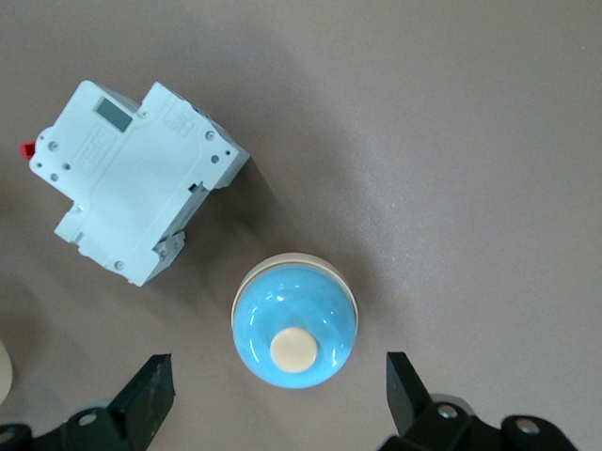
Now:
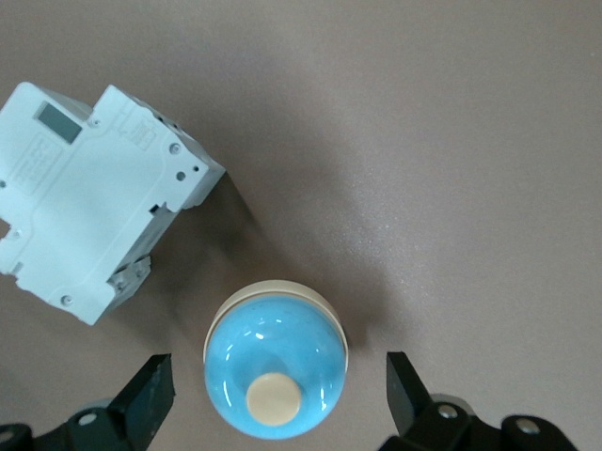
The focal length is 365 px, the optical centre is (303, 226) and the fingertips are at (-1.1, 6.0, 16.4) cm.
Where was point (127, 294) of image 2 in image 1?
[167, 262]
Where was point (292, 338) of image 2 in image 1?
[309, 300]
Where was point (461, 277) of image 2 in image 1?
[460, 251]
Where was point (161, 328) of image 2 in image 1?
[194, 294]
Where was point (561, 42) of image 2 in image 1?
[554, 37]
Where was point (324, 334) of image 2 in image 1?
[337, 298]
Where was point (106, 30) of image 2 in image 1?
[147, 33]
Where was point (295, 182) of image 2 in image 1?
[312, 166]
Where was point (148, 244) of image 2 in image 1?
[184, 219]
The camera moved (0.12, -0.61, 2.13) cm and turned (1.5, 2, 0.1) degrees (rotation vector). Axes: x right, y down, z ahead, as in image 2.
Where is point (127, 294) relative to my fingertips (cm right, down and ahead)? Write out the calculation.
Match in image 1: (167, 262)
Lens distortion: small
With the camera's turn undone = (167, 262) rotated by (-1.5, -2, -0.1) degrees = (152, 272)
Shift in x = 152 − 127 = 25 px
Pixels from centre = 152 − 303 = -151 px
Depth = (focal length × move right − pixels from centre × move ahead) ÷ shift = (365 × 0.12 − (-151) × 2.13) ÷ 25 = (43.8 − (-321.63)) ÷ 25 = 365.43 ÷ 25 = 14.6 cm
Right of the camera = (x − centre x) × depth ÷ focal length = (127 − 303) × 14.6 ÷ 365 = -7.0 cm
Down from the camera = (y − centre y) × depth ÷ focal length = (294 − 226) × 14.6 ÷ 365 = 2.7 cm
Offset = (right, down, depth) − fingertips = (-7.0, 2.7, 14.6) − (-1.1, 6.0, 16.4) = (-5.9, -3.3, -1.8) cm
If I closed now, would that point be between the fingertips? no
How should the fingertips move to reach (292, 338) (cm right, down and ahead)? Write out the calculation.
Match in image 1: (309, 300)
Lens distortion: small
With the camera's turn undone = (309, 300) rotated by (-1.5, -2, -0.1) degrees = (296, 310)
Shift in y = 310 − 338 = -28 px
Pixels from centre = 310 − 226 = 84 px
Depth = (focal length × move down − pixels from centre × move ahead) ÷ shift = (365 × (-0.61) − 84 × 2.13) ÷ (-28) = (-222.65 − 178.92) ÷ (-28) = -401.57 ÷ (-28) = 14.3 cm
Right of the camera = (x − centre x) × depth ÷ focal length = (292 − 303) × 14.3 ÷ 365 = -0.4 cm
Down from the camera = (y − centre y) × depth ÷ focal length = (338 − 226) × 14.3 ÷ 365 = 4.4 cm
Offset = (right, down, depth) − fingertips = (-0.4, 4.4, 14.3) − (-1.1, 6.0, 16.4) = (0.7, -1.6, -2.1) cm
If I closed now, would that point be between the fingertips? maybe
